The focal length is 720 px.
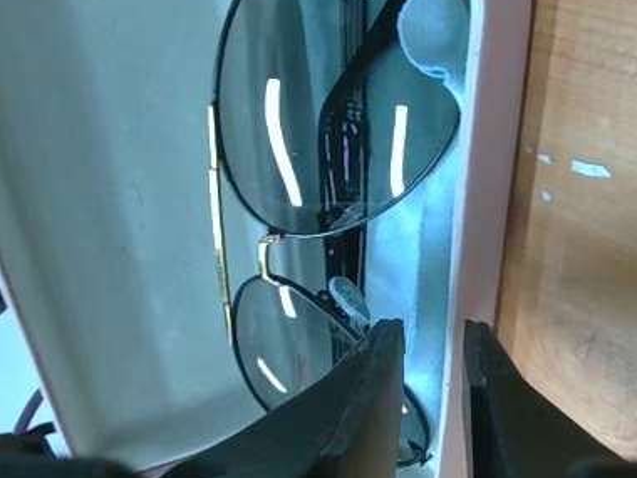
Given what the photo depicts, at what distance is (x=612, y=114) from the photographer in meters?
0.12

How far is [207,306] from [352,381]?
4.68 inches

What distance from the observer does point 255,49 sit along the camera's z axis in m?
0.16

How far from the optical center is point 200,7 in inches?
6.97

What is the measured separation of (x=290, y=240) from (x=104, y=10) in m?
0.07

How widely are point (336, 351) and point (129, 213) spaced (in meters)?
0.06

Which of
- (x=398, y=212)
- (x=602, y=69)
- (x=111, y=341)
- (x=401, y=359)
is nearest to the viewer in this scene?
(x=602, y=69)

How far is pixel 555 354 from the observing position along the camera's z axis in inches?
5.88

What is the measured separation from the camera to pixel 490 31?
0.384 ft

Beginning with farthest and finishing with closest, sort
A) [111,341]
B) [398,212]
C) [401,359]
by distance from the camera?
[111,341]
[398,212]
[401,359]

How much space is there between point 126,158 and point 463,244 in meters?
0.09

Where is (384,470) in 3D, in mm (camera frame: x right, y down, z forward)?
(11, 37, 115)

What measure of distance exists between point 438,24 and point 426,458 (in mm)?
112

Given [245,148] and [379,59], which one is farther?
[245,148]

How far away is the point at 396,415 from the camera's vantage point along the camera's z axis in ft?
0.42

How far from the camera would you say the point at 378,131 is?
0.15 metres

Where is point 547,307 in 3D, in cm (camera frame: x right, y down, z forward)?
(4.8, 1.5, 14.6)

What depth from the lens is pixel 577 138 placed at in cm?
12.3

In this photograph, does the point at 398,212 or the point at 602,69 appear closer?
the point at 602,69

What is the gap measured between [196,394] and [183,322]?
27 millimetres

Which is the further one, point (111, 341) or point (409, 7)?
point (111, 341)

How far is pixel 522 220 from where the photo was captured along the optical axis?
0.472 feet

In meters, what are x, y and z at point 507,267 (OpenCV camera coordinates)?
(0.041, 0.006, 0.153)
